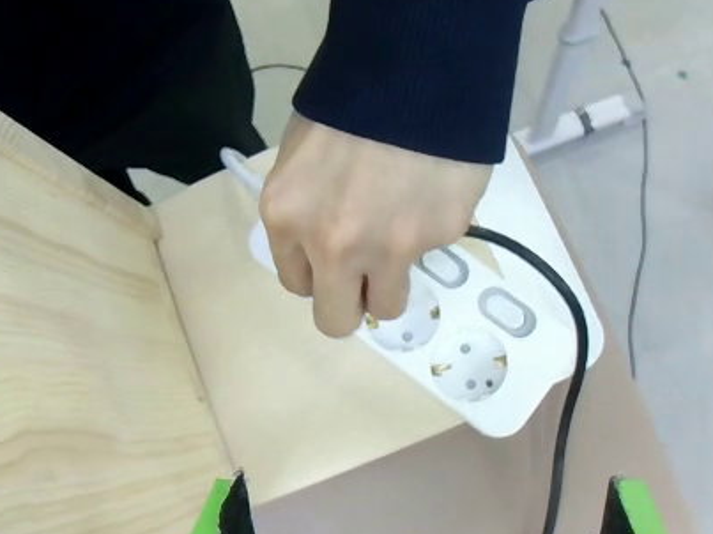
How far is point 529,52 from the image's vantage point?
1.446m

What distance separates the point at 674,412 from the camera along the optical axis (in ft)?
4.005

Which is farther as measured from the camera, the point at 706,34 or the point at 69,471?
the point at 706,34

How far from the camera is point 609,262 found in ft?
4.299

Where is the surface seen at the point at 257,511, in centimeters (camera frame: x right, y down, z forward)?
(-6.8, 16.2, 40.2)

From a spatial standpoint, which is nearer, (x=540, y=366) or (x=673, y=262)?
(x=540, y=366)

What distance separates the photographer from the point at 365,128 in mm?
227

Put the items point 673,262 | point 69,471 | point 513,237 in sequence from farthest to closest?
point 673,262, point 513,237, point 69,471

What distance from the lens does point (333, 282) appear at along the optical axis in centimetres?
24.7

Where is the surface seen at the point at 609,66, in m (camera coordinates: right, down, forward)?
(0.600, -0.494, 1.413)

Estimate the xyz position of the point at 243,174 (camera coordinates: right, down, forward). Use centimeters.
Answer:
(-6.6, -5.4, 36.8)

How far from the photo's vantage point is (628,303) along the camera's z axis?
128.6cm

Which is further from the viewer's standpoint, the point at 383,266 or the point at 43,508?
the point at 383,266

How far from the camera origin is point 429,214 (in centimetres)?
23.9

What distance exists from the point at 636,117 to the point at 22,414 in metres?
1.463

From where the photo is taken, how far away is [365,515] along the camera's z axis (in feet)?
1.288

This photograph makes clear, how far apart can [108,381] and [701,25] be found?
1669 millimetres

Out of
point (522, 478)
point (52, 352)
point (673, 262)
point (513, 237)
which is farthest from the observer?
point (673, 262)

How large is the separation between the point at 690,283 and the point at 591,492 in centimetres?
107.6

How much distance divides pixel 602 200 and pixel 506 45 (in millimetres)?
1225

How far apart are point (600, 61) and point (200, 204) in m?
1.314

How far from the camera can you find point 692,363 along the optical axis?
48.71 inches
